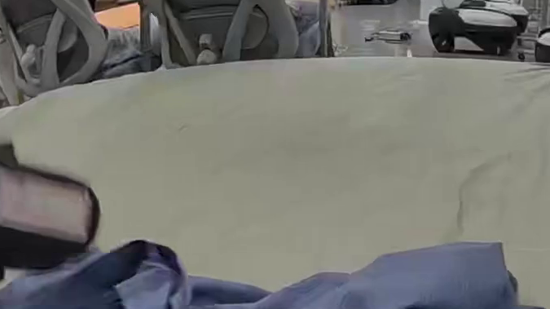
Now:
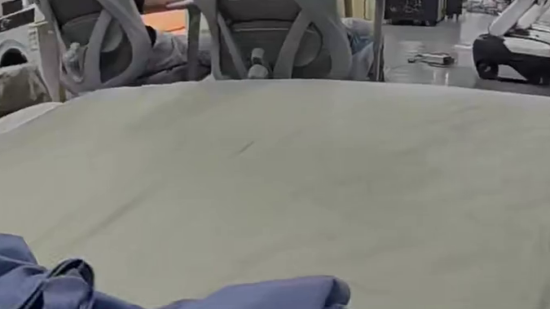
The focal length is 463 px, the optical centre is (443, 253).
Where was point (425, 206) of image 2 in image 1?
[348, 165]
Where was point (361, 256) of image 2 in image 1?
[281, 212]
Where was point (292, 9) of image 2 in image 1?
out of view
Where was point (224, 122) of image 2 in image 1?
[169, 107]
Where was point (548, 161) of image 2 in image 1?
[477, 117]
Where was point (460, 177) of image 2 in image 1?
[386, 137]
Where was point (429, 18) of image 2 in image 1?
out of view
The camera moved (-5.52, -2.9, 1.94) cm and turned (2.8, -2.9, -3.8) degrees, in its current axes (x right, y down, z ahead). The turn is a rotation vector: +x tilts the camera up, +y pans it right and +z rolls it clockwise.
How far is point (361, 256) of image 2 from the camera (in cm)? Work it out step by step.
Same point in image 1: (281, 212)
Lens distortion: too large to triangulate
Depth ≈ 40.5 cm
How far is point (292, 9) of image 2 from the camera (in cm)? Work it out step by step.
Same point in image 1: out of view, so can't triangulate
Depth ≈ 109.5 cm
